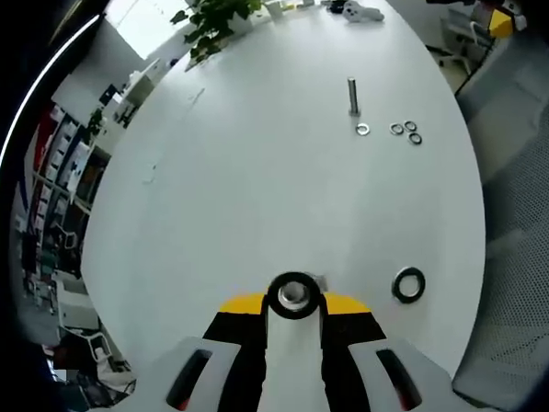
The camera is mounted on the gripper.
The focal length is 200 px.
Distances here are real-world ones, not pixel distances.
The distance separating the spot at 371,78 and the spot at 411,166 is roughly 0.184 m.
Of the spot at 229,136 and the spot at 411,166, the camera is farther from the spot at 229,136.
The vector from the spot at 155,256 to the spot at 269,267 has a length of 0.222 m.
The estimated depth of the spot at 371,78 from the camera is 0.246 m.
Seen from the camera, the spot at 275,343 lies at a depth of 0.174 m.
Seen from the camera, the spot at 155,256 lies at a depth of 0.289 m.
As far as I can tell, the spot at 269,267 is 0.207 m from the camera.
